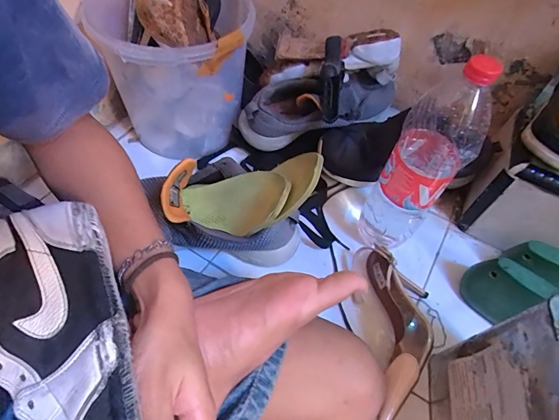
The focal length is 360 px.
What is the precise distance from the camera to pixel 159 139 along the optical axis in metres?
0.64

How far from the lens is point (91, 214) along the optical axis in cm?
29.3

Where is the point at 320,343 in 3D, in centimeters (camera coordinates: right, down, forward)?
(4.2, 13.8, 37.1)

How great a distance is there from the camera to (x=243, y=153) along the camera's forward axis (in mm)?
679

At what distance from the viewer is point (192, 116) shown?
628 millimetres

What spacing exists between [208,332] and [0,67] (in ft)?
0.84

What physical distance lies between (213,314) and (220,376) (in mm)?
52

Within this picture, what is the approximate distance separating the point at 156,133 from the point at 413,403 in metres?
0.57

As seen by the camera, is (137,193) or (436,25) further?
(436,25)

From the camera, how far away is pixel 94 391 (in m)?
0.20

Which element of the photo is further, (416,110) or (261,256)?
(261,256)

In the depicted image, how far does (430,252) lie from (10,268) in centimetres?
56.2

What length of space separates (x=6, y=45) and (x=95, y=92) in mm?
96

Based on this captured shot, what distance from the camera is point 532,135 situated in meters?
0.48

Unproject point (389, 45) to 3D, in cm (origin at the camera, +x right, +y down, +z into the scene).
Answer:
(17.9, -26.8, 58.5)

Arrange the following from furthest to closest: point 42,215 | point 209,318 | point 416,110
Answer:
point 416,110 > point 209,318 > point 42,215

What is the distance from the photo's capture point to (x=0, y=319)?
22.5cm

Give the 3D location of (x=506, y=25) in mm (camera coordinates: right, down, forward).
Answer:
(343, -279, 544)

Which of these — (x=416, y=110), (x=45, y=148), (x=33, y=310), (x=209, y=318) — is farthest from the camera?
(x=416, y=110)

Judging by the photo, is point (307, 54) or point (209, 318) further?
point (307, 54)

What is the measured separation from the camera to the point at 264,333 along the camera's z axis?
0.31 meters

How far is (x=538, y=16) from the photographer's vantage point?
50.2cm
